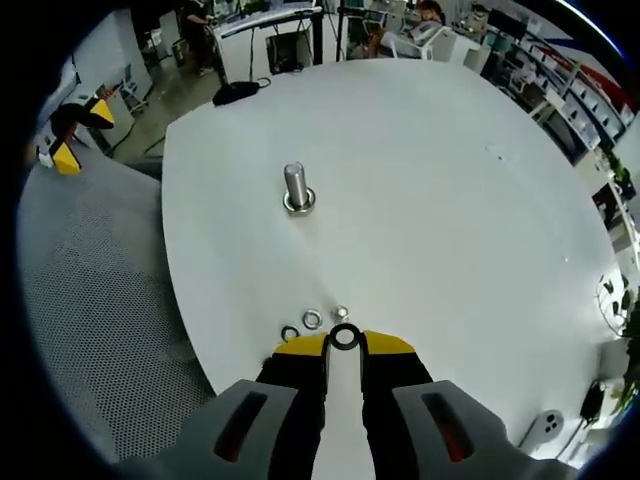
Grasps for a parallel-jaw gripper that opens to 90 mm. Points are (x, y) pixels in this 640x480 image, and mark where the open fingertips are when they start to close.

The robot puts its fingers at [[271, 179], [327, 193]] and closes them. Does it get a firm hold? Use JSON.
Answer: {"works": true}

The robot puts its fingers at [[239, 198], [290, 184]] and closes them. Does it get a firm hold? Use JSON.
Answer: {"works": false, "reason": "finger_hits_object"}

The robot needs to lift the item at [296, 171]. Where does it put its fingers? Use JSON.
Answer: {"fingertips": [[278, 192], [316, 184]]}

